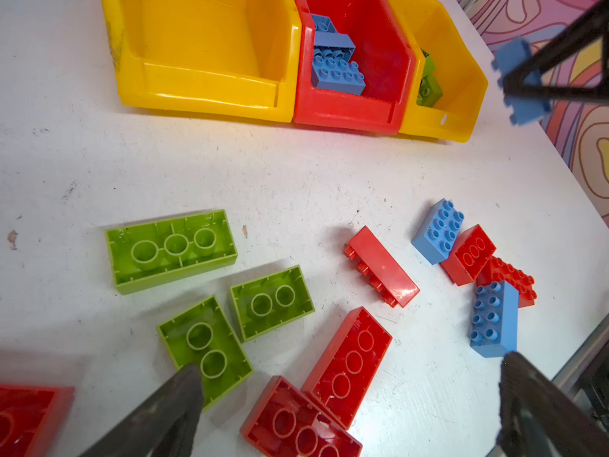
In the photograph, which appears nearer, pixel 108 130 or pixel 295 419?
pixel 295 419

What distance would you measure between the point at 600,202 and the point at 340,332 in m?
0.688

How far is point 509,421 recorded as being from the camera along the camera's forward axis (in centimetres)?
7.7

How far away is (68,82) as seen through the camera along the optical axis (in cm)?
20.9

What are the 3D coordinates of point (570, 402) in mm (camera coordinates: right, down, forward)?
(65, 40, 59)

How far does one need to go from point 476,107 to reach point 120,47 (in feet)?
1.158

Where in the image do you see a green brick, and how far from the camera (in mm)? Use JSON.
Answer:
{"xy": [205, 348], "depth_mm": 154}

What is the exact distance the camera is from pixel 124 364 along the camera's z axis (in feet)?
0.514

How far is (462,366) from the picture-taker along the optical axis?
0.747ft

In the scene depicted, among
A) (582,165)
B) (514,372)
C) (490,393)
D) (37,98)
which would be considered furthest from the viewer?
(582,165)

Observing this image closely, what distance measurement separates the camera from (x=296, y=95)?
0.737ft

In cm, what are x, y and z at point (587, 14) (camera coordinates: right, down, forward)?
(18.5, -13.1, 15.5)

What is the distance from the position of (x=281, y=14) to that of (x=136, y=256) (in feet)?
0.649

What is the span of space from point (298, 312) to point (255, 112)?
150mm

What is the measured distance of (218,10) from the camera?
29.2cm

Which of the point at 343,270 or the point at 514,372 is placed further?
the point at 343,270

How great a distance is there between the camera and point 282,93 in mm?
219

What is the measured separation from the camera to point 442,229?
0.847 feet
